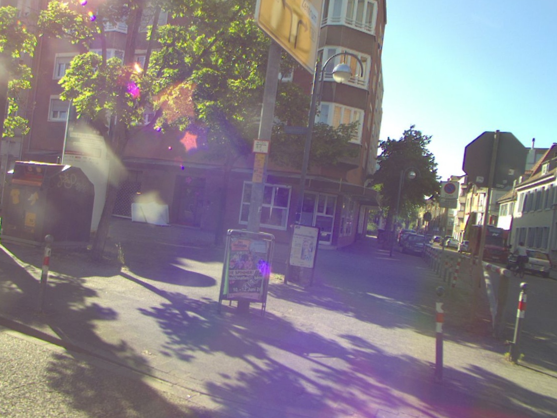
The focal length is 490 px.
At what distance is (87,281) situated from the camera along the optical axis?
307 inches

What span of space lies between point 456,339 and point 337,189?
1616 cm

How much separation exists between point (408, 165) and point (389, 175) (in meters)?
2.08

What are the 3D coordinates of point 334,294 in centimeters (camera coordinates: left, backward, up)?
(-113, -1055, -174)

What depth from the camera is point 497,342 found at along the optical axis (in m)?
8.27

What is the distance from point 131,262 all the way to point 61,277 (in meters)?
2.64

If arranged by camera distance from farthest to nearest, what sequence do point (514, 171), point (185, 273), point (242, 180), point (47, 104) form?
point (47, 104), point (242, 180), point (185, 273), point (514, 171)

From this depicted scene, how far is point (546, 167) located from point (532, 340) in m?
44.9

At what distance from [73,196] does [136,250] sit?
8.72ft

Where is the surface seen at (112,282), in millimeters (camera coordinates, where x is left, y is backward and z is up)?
(2844, -8054, -1206)

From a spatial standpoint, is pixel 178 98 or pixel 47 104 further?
pixel 47 104

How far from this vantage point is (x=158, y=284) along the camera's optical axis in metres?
8.40

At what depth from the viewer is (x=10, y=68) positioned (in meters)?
10.8

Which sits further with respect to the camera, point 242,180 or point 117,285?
point 242,180

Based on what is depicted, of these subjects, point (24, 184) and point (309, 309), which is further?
point (24, 184)

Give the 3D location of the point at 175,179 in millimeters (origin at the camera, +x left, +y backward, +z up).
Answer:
(5861, -27205, 1631)

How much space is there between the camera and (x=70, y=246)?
10.4 m

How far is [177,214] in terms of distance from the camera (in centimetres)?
2794

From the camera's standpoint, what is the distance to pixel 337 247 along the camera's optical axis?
27.1 m

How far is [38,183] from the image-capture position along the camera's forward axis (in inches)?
392

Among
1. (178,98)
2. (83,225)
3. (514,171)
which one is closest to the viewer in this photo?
(514,171)

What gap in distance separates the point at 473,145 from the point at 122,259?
6.75 meters

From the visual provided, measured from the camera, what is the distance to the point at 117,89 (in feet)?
25.9
